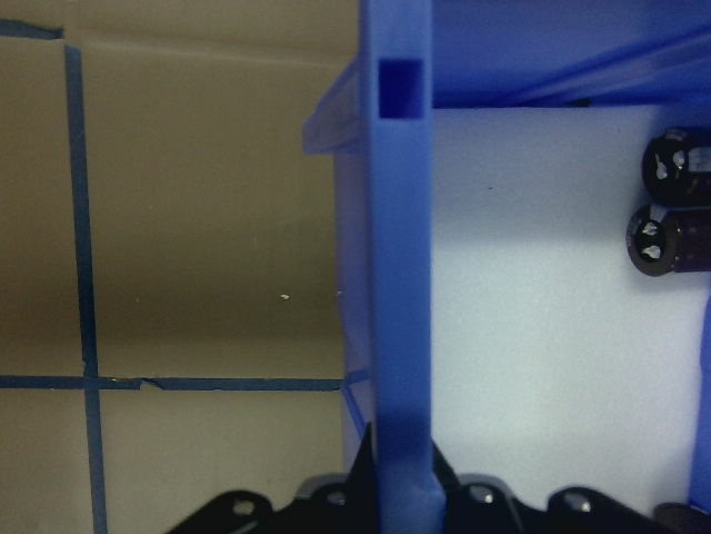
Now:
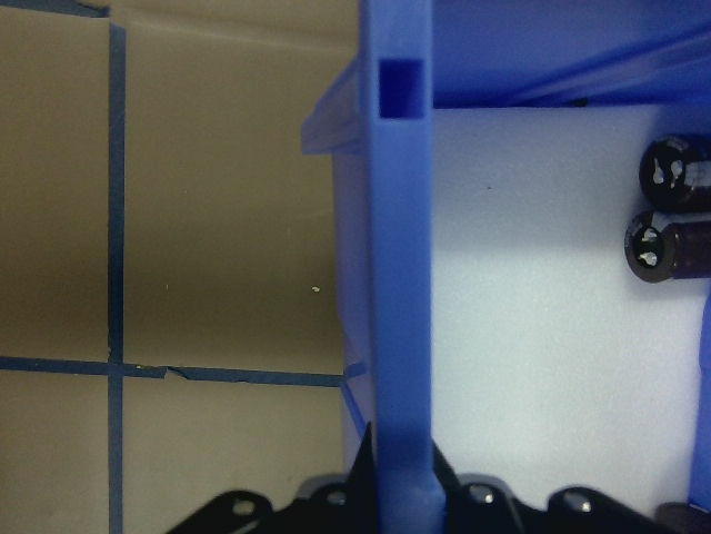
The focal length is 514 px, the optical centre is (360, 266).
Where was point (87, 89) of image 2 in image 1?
[46, 109]
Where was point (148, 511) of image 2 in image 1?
[131, 518]
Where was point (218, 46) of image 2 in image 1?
[174, 61]
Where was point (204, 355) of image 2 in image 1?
[178, 365]
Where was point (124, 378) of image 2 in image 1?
[101, 391]
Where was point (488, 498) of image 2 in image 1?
on the gripper
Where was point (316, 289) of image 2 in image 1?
[285, 297]
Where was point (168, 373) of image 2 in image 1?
[143, 384]
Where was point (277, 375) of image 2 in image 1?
[251, 381]
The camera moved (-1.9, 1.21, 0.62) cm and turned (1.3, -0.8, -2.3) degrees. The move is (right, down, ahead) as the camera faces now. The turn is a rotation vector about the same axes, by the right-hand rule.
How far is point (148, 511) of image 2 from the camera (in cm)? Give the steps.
Same point in image 1: (131, 518)
Lens distortion: small
Without the rotation = (131, 518) rotated by (-1.3, 0.8, 2.3) degrees = (127, 522)
Parallax in x = 127 - 148 = -21 px
Pixels from centre = 127 - 360 = -233 px
Depth = (focal length * move right - pixels from centre * move ahead) / parallax = (514 * (-1.9) - (-233) * 0.62) / (-21) = (-976.6 - (-144.46)) / (-21) = -832.14 / (-21) = 39.6 cm
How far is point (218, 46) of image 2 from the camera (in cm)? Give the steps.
Same point in image 1: (174, 61)
Lens distortion: small
Without the rotation = (174, 61) rotated by (-1.3, 0.8, 2.3) degrees = (192, 68)
Parallax in x = 192 - 218 = -26 px
Pixels from centre = 192 - 360 = -168 px
Depth = (focal length * move right - pixels from centre * move ahead) / parallax = (514 * (-1.9) - (-168) * 0.62) / (-26) = (-976.6 - (-104.16)) / (-26) = -872.44 / (-26) = 33.6 cm
